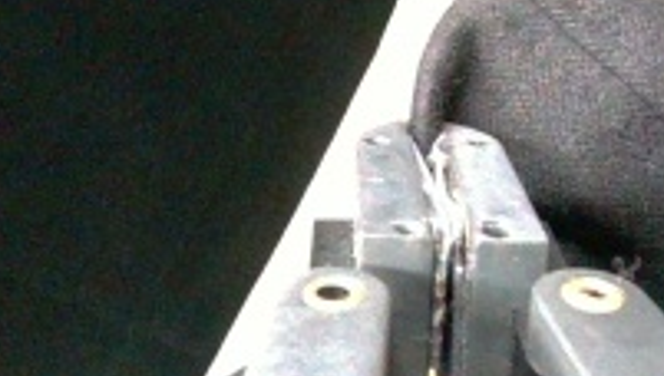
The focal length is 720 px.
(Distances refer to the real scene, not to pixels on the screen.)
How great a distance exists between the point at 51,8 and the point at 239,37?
1.175 feet

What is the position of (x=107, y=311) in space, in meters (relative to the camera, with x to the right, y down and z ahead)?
(-0.402, 0.220, 1.324)

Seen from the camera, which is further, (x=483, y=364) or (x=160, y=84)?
(x=160, y=84)

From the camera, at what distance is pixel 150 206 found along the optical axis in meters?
1.342

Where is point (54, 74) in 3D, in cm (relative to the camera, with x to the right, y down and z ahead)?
(-45.6, -18.9, 118.9)

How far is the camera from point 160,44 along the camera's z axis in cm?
129.6

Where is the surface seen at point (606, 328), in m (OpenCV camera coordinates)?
(0.026, 0.013, 0.069)

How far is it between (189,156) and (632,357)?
1.342 metres

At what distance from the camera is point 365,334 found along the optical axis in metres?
0.069

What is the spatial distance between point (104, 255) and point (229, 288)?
0.278m

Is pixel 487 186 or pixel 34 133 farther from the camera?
pixel 34 133

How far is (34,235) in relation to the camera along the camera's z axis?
1.221 metres

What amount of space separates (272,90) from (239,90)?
0.256 feet

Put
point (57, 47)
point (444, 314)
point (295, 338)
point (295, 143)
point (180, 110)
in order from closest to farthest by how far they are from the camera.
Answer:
point (295, 338), point (444, 314), point (57, 47), point (180, 110), point (295, 143)

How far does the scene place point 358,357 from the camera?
0.066 metres

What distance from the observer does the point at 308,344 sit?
0.067 meters

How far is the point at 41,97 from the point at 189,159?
296 millimetres

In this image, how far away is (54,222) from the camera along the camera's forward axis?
1237 millimetres

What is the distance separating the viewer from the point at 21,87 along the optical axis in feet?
3.815

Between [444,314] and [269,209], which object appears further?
[269,209]

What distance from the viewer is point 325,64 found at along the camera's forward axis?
1.535 metres

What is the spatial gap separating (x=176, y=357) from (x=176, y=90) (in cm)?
51.8

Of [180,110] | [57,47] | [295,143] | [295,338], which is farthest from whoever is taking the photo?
[295,143]
